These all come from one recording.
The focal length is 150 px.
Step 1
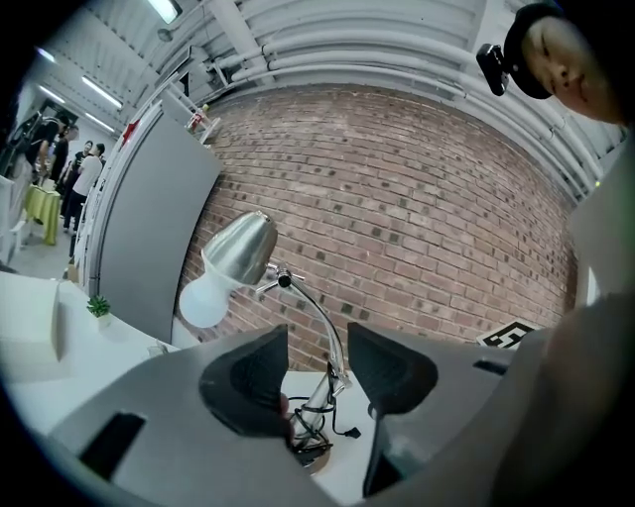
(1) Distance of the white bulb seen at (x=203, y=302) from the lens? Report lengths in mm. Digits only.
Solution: 111
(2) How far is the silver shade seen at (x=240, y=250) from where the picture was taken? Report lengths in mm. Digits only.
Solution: 109
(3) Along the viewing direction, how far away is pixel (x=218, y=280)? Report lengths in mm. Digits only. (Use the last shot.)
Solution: 109
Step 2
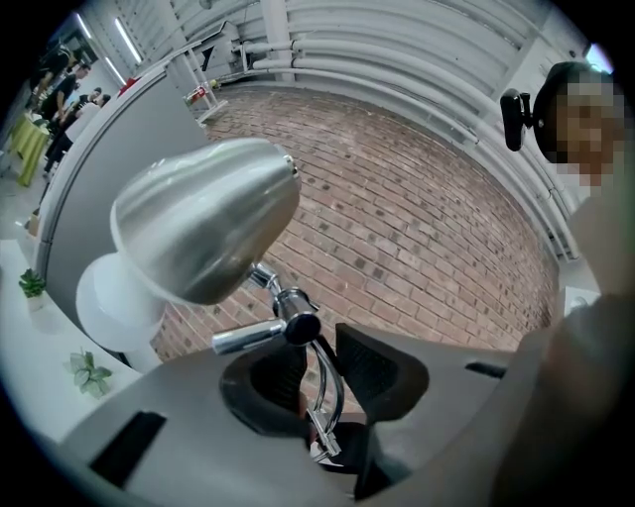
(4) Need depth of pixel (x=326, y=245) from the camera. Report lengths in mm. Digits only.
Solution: 587
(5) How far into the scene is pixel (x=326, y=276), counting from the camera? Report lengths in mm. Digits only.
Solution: 559
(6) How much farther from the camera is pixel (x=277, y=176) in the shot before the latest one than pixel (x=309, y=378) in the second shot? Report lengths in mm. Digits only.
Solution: 308
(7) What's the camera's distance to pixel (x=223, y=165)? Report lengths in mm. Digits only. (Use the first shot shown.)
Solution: 902
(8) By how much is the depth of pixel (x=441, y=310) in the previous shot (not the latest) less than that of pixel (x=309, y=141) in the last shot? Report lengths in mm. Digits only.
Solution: 220
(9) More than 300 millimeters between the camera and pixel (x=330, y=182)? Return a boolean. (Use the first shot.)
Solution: true
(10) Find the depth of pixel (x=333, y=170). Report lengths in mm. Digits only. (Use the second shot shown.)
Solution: 677
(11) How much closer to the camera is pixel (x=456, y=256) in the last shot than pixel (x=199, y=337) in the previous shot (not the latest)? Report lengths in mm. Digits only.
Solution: 189
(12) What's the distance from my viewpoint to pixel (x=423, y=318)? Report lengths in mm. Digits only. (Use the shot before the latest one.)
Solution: 530
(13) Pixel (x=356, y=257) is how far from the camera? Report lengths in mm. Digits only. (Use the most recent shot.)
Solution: 573
